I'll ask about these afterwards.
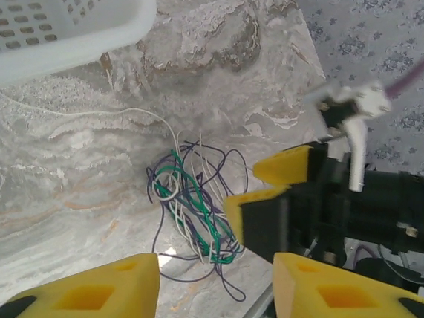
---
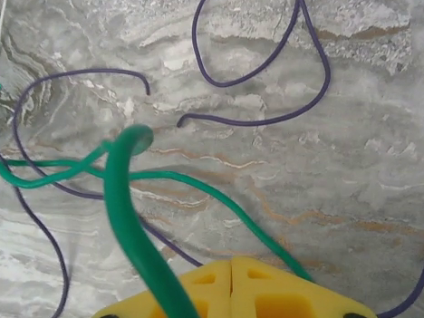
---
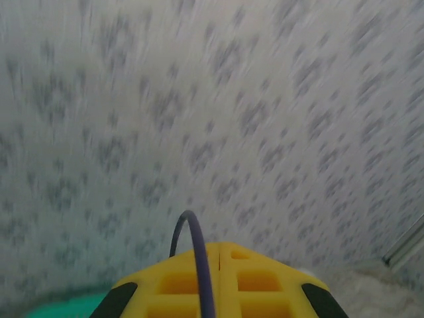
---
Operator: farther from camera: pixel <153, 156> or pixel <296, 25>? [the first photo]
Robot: pixel <296, 25>
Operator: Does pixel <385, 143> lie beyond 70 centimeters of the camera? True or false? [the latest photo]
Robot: false
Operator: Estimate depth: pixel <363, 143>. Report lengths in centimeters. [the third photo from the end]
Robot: 20.3 centimeters
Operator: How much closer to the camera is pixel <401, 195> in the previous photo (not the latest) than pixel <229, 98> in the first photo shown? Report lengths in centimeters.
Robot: 28.0 centimeters
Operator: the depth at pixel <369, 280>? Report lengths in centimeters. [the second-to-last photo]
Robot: 11.3 centimeters
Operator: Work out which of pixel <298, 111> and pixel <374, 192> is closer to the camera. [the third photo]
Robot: pixel <298, 111>
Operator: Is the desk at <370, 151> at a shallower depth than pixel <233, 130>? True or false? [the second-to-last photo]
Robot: true
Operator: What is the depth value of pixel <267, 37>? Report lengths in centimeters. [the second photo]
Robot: 14.8 centimeters
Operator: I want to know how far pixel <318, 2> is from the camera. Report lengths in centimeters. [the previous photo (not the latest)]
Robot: 14.2 centimeters
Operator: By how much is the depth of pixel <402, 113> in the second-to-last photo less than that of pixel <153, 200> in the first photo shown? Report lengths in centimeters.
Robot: 19.6 centimeters
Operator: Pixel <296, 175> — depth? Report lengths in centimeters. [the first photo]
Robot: 29.2 centimeters
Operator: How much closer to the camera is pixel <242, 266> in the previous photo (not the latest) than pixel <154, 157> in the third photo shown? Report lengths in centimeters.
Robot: 25.1 centimeters
